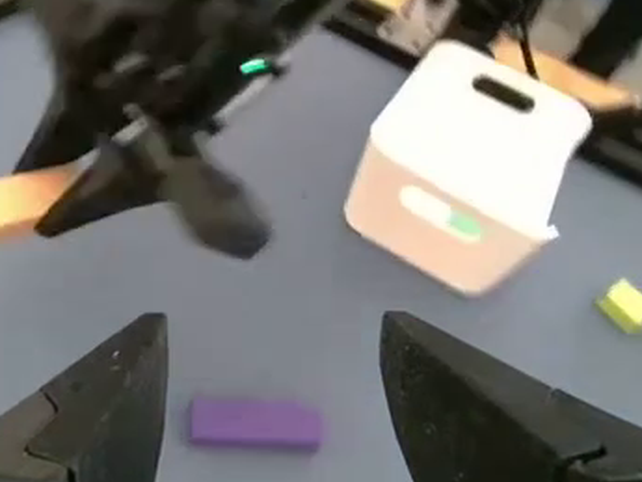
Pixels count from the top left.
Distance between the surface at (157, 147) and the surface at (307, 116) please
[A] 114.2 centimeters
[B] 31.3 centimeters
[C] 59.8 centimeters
B
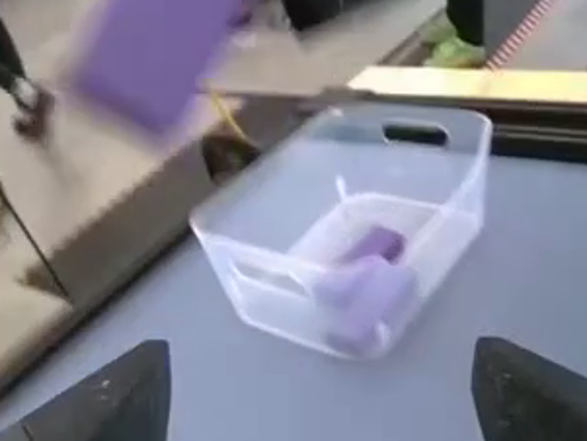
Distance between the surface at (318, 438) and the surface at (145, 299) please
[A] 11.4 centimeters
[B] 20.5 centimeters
B
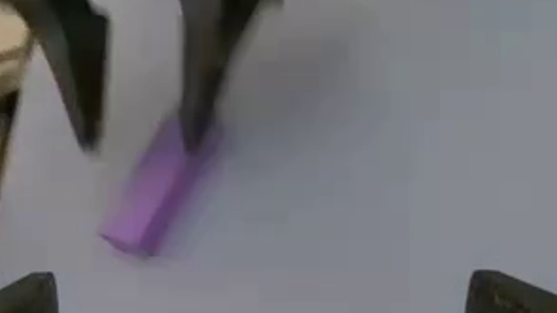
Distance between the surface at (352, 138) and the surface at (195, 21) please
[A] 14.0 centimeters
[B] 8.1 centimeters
B
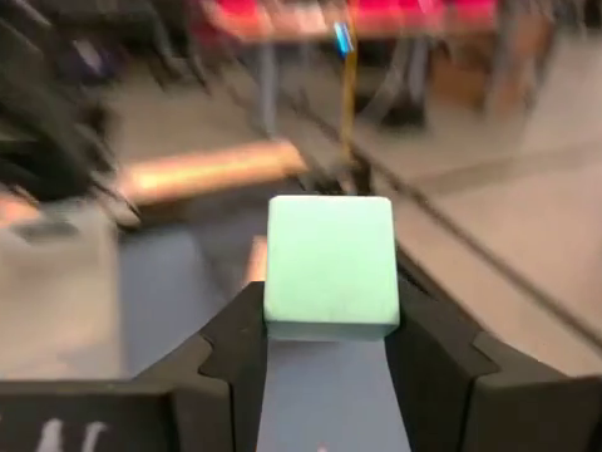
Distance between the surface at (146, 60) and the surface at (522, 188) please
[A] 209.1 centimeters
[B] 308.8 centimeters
B
